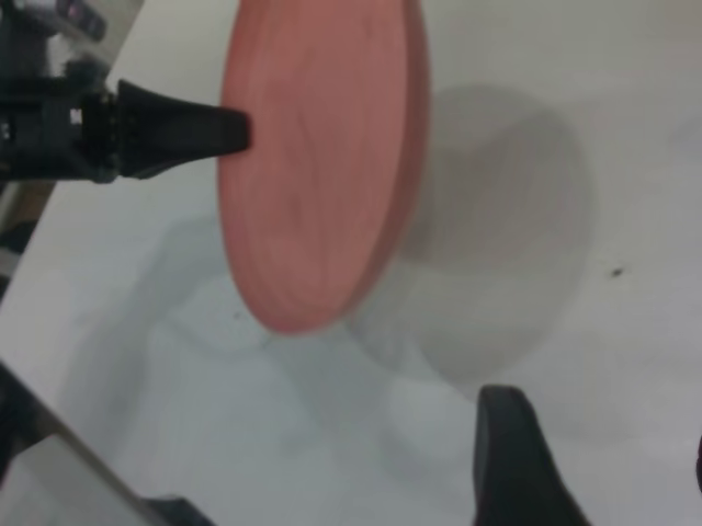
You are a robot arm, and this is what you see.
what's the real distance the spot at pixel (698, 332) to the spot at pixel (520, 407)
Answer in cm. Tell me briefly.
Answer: approx 24.3 cm
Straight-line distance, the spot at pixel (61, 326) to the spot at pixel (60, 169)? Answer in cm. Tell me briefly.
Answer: They're about 40.8 cm apart.
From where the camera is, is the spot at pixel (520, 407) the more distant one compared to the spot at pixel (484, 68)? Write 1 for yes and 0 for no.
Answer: 0
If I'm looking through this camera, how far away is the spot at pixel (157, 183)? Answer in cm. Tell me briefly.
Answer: Depth: 69.4 cm.
